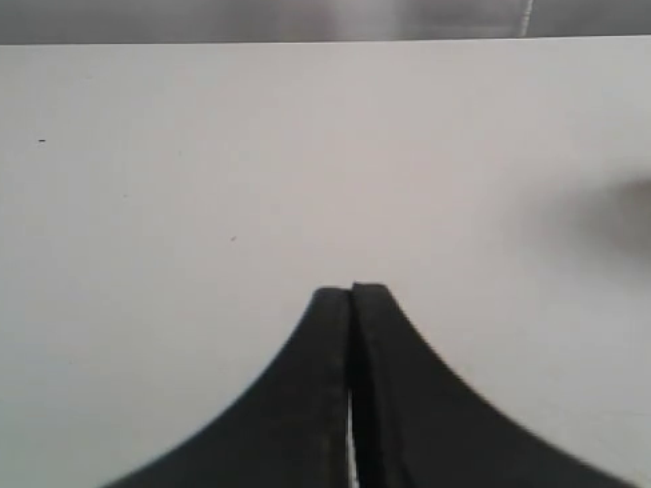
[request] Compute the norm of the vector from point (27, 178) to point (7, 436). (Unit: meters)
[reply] 0.202
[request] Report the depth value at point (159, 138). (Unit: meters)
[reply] 0.494
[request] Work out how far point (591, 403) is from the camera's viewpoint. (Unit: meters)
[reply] 0.326
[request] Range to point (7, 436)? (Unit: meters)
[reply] 0.325
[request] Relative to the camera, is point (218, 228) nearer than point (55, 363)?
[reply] no
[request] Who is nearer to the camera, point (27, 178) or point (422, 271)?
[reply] point (422, 271)
